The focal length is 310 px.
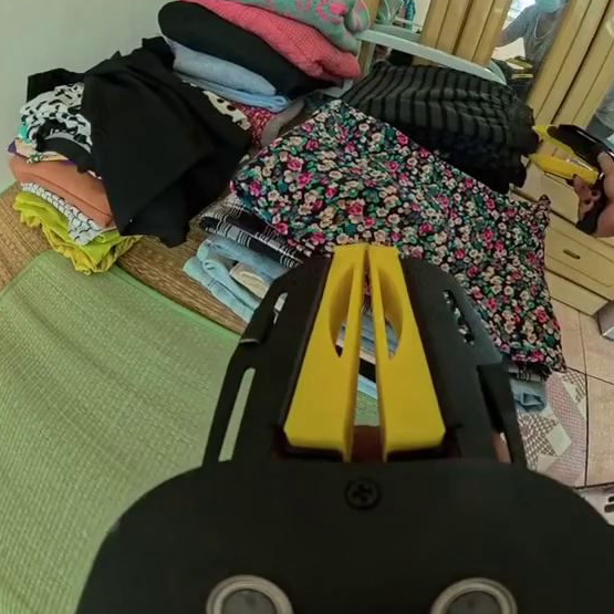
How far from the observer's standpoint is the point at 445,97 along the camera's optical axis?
698 millimetres

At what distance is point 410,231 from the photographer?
0.508 m

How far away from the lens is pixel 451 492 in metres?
0.049

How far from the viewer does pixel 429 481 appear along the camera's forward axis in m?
0.051

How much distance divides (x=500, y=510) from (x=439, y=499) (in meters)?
0.012

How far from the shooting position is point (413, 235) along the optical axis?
0.501 metres

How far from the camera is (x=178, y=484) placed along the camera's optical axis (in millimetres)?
58

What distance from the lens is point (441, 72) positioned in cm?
80.6

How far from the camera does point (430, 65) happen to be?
862mm

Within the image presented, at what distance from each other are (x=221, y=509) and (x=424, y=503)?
38 mm

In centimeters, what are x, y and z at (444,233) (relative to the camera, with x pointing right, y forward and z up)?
(24.6, 50.8, 12.9)

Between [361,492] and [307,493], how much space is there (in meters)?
0.010

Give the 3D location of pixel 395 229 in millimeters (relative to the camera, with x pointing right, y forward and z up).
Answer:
(150, 501, 132)

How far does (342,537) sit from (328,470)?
13mm

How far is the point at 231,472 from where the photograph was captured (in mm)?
58

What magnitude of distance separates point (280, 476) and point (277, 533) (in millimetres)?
11

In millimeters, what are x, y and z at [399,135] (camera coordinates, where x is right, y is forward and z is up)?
(196, 588, 375)

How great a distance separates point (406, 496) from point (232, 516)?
0.106ft
